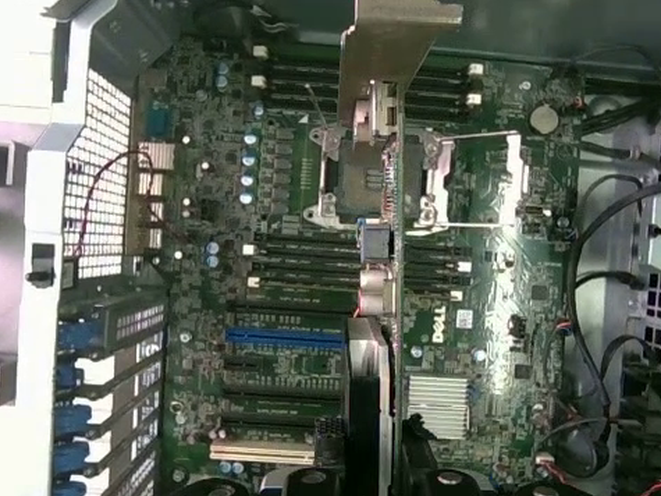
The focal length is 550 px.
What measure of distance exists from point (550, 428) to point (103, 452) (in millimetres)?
298

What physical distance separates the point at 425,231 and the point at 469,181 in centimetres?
4.8

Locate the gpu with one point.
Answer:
(379, 344)

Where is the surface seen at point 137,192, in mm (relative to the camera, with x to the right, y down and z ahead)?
(-125, -35, 360)

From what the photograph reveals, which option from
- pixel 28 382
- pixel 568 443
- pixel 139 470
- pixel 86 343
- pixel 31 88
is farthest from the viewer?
pixel 31 88

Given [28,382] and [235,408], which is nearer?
[28,382]

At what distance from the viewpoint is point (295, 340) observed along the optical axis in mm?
387

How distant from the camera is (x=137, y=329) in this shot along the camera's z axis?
327 mm

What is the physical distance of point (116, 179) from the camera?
0.333 metres

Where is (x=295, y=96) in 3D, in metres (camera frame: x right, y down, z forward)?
(-0.024, -0.105, 0.387)

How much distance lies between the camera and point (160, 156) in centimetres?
35.9

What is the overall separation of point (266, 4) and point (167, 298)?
0.204 m

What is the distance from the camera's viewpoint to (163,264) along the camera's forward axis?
387mm

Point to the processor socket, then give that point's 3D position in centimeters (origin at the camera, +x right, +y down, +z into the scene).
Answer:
(347, 167), at (1.2, -5.6, 38.6)

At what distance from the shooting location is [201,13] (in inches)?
13.53

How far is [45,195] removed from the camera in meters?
0.240

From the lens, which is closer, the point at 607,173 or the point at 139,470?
the point at 139,470

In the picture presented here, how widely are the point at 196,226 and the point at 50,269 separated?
0.153 metres

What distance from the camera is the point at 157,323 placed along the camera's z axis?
1.205 ft
